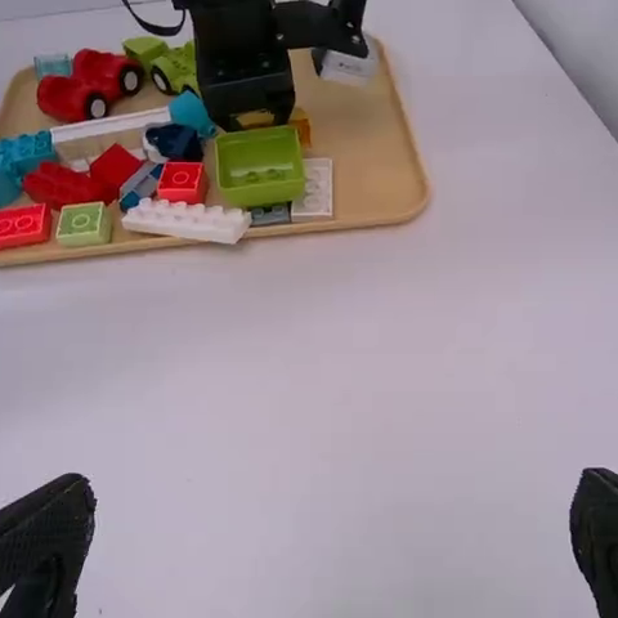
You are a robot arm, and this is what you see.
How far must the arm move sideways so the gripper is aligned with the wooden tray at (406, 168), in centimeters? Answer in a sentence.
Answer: In the left-right direction, the wooden tray at (406, 168) is displaced from the claw by 6.1 cm to the right.
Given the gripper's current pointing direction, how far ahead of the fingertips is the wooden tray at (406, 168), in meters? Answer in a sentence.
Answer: Moving straight along its axis, the tool tip reaches the level of the wooden tray at (406, 168) after 0.378 m.
